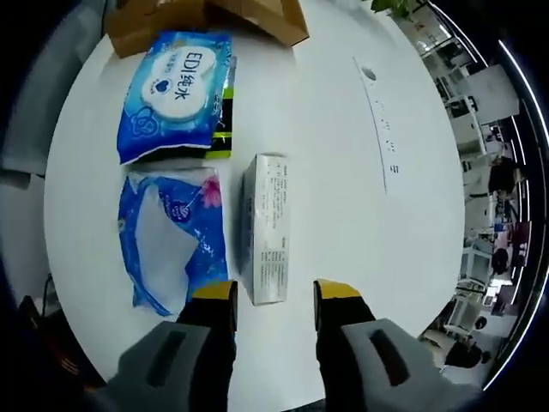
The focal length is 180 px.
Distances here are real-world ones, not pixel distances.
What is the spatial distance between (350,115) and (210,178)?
0.224 metres

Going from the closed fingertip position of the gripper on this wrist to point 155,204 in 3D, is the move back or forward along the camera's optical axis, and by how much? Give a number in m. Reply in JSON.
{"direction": "back", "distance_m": 0.019}

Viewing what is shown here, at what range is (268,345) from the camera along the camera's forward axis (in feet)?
0.606

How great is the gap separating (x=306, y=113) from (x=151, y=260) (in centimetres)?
23.4

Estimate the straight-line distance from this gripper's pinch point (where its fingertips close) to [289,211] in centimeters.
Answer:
5.0

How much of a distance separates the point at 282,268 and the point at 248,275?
2.9 cm

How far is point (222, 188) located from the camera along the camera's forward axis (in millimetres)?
183

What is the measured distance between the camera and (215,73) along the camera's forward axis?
0.147m

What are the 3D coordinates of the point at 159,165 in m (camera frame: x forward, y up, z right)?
(0.163, 0.040, -0.124)

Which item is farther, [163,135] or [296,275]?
[296,275]

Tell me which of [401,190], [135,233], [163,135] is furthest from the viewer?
[401,190]

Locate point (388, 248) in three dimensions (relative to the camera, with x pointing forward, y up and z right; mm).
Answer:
(246, -75, 183)

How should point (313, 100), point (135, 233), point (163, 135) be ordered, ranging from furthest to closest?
point (313, 100)
point (163, 135)
point (135, 233)

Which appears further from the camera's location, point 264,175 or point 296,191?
point 296,191

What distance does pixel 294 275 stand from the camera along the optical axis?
0.654ft

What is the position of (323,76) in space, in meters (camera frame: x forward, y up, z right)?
(0.231, 0.202, 0.077)

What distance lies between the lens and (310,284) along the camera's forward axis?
205 mm

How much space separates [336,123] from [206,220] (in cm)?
21.2

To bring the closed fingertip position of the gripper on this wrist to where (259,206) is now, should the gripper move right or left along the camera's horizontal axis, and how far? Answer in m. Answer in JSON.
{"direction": "left", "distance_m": 0.023}

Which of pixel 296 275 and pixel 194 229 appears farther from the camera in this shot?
pixel 296 275

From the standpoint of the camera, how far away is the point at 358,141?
23.8 cm

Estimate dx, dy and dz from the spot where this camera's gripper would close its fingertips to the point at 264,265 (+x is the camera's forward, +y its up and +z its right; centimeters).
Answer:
(0.1, 0.9, -1.9)

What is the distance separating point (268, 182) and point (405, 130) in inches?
13.62

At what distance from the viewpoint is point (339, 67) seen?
0.244 m

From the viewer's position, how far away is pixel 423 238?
0.284m

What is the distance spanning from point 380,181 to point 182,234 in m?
0.270

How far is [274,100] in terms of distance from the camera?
8.06 inches
